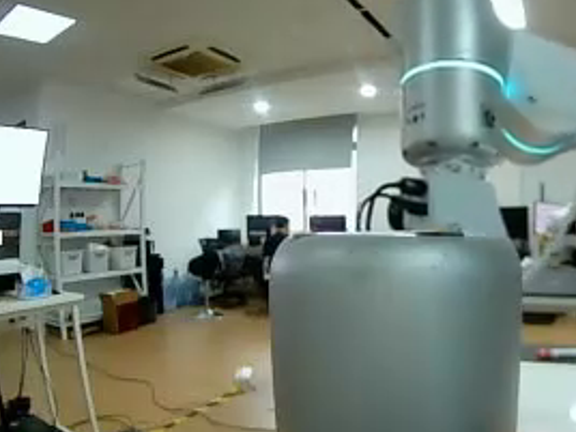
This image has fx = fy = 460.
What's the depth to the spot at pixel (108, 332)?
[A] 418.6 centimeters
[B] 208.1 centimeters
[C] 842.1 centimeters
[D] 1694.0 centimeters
A
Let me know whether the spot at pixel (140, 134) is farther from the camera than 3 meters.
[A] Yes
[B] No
A
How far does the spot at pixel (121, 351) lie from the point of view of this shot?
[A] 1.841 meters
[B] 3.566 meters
B
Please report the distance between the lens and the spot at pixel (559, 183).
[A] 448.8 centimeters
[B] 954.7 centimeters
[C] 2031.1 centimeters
A
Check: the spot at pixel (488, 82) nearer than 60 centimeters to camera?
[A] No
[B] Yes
B
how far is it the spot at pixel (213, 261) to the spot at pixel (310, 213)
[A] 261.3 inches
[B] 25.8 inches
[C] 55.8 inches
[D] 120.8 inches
C
